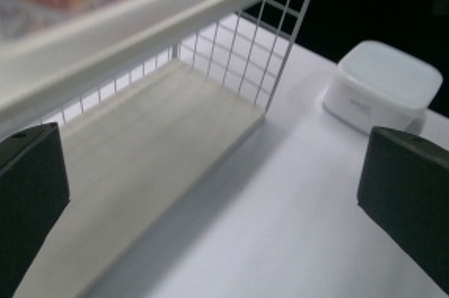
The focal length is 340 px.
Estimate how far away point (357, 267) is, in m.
0.317
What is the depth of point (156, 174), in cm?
33.9
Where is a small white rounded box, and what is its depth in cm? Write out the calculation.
Pixel: (385, 83)
Edge pixels: (338, 68), (423, 111)
Size in the image = √((423 - 338)² + (111 - 68)²) = 95 px
Real size ≈ 10.8 cm
Distance from the camera = focal length × real size / size in the image = 340 × 10.8 / 95 = 38.7 cm
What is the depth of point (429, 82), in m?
0.424
